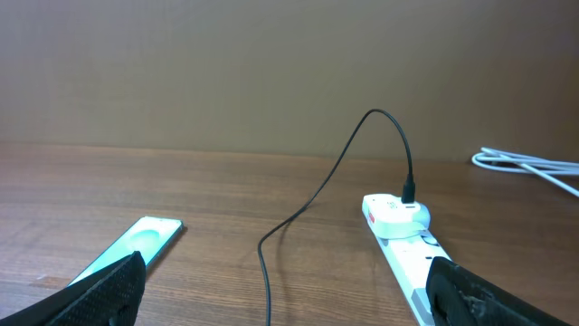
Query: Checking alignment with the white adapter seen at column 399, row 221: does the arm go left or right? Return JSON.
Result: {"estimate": "right"}
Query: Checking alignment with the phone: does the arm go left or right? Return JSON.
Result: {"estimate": "left"}
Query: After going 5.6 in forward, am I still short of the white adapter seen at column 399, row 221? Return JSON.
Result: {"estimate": true}
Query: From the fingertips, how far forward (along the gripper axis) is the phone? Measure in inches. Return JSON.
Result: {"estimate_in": 10}
